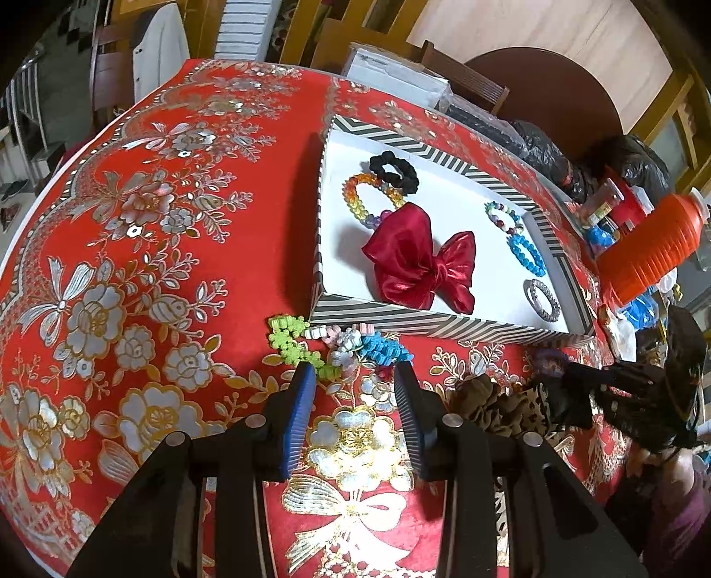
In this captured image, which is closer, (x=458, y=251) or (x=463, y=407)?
(x=463, y=407)

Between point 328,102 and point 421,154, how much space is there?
0.188m

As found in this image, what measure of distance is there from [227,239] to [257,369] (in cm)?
9.3

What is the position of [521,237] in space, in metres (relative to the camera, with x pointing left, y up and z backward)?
(-0.220, 0.081, -0.310)

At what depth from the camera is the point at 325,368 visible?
0.501 ft

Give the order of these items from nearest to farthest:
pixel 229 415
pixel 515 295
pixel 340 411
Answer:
pixel 229 415 < pixel 340 411 < pixel 515 295

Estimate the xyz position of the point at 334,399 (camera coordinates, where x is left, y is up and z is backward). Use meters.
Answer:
(0.012, -0.056, -0.145)

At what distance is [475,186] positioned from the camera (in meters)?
0.325

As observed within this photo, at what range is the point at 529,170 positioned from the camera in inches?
22.42

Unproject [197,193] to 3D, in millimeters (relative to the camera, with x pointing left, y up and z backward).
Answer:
(127, 84, -181)

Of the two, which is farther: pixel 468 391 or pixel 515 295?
pixel 515 295

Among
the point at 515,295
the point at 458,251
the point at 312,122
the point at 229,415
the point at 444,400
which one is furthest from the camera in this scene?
the point at 312,122

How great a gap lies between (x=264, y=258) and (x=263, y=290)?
0.025 m

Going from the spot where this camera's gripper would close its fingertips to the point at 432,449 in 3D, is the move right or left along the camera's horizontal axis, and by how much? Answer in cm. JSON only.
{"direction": "right", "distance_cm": 2.2}

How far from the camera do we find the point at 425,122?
0.439 m

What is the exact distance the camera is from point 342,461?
0.423 feet

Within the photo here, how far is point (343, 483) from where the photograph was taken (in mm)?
123

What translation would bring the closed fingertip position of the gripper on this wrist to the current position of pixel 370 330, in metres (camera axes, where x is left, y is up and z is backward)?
(-0.009, 0.016, -0.028)

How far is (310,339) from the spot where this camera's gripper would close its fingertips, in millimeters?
39

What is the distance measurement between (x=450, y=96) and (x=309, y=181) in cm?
61.7

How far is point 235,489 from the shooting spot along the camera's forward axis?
1.91 inches

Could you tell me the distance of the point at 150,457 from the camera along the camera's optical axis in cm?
5.2

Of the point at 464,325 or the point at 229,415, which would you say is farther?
the point at 464,325

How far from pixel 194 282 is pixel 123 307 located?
0.170ft

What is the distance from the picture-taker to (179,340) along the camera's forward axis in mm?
129

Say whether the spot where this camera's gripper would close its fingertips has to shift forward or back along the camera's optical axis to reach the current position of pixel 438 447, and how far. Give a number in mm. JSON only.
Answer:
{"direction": "back", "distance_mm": 61}

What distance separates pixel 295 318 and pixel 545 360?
0.796 ft
